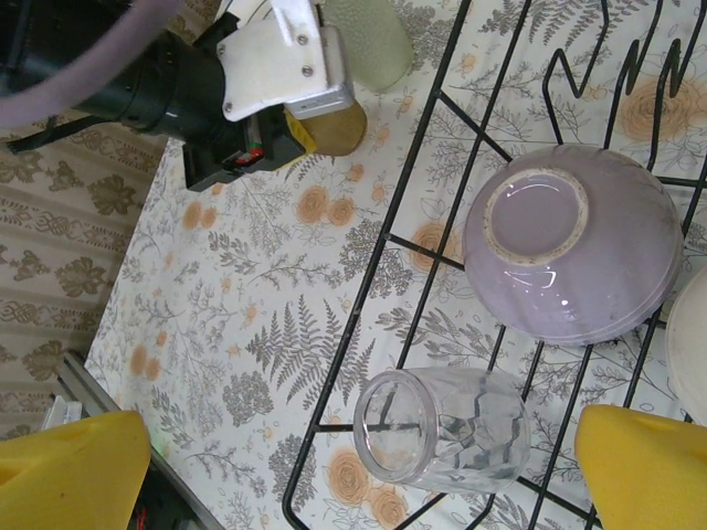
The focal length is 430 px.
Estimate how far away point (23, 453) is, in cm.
7.2
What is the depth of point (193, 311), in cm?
51.5
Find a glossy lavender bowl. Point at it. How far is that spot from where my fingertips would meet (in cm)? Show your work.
Where the fingertips would meet: at (362, 428), depth ≈ 9.3 cm
Glossy lavender bowl: at (572, 236), depth ≈ 19.6 cm
Ahead = object depth - fingertip depth = 19.6 - 9.3 = 10.3 cm
Right of the fingertips ≈ 9.8 cm
Down from the fingertips ≈ -4.8 cm
Distance = √(ahead² + right² + down²) = √(10.3² + 9.8² + (-4.8)²) = 15.0 cm
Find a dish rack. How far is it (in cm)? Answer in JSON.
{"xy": [676, 63], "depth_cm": 26.9}
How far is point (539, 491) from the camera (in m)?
0.25
